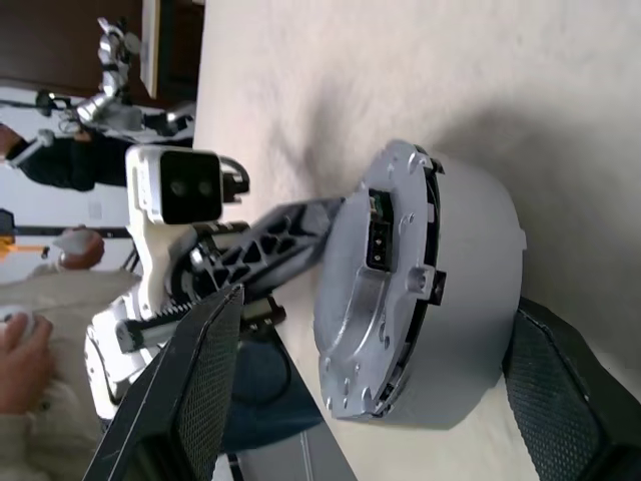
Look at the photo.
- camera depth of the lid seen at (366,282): 9.7 centimeters
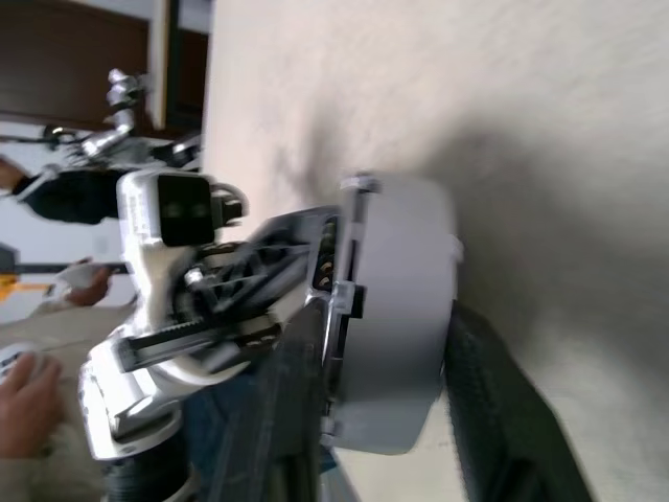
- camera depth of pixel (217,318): 17.2 centimeters
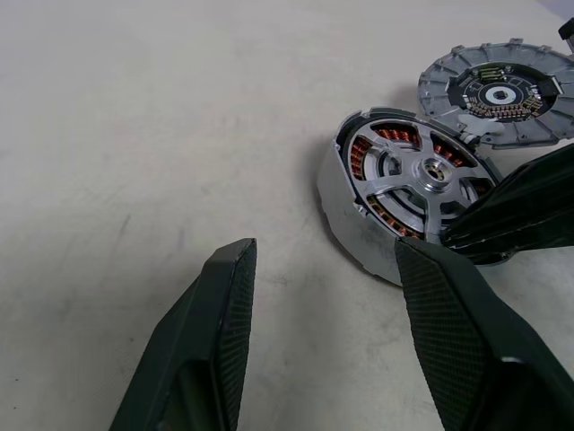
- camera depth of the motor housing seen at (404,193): 15.1 centimeters
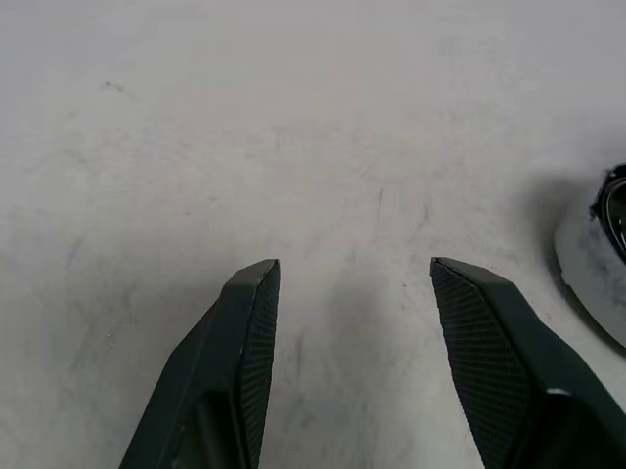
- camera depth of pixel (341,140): 17.3 centimeters
